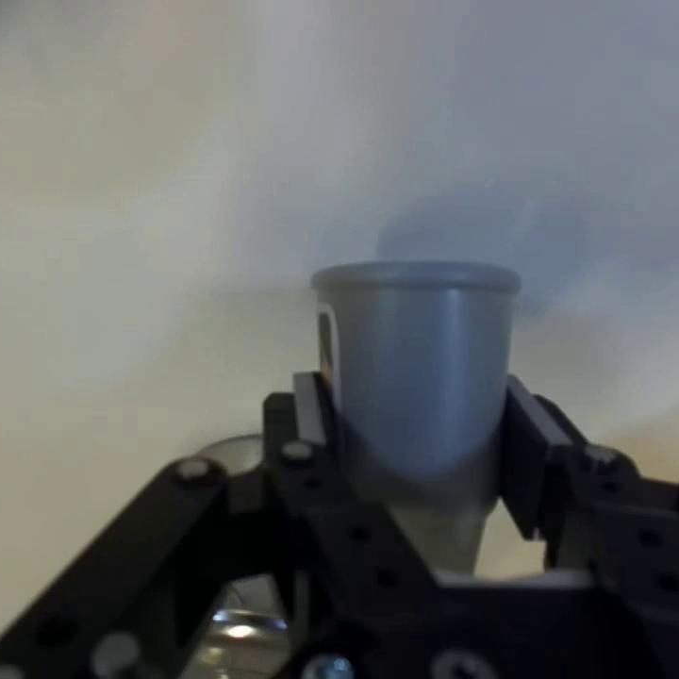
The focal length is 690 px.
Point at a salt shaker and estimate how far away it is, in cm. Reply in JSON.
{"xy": [424, 357], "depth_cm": 13.8}
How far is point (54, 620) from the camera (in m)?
0.087
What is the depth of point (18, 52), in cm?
15.3
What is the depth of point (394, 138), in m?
0.158
